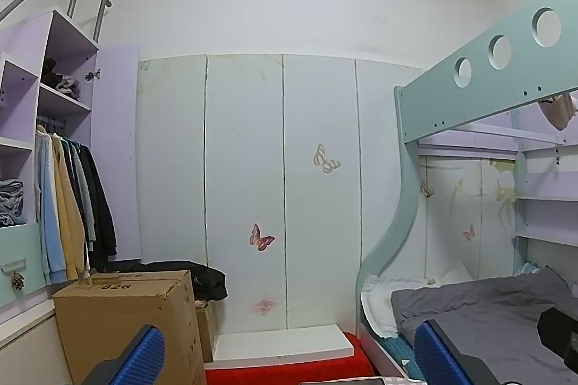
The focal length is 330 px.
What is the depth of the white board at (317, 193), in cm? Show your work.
Real size: about 38.3 cm
Edge pixels: (285, 194), (360, 193)
Apparent size = sqrt((360 - 285)^2 + (194 - 193)^2) = 75 px
Depth = focal length * real size / apparent size = 330 * 38.3 / 75 = 168.5 cm
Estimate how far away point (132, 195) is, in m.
1.463
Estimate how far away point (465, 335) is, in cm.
112.5
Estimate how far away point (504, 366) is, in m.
0.854
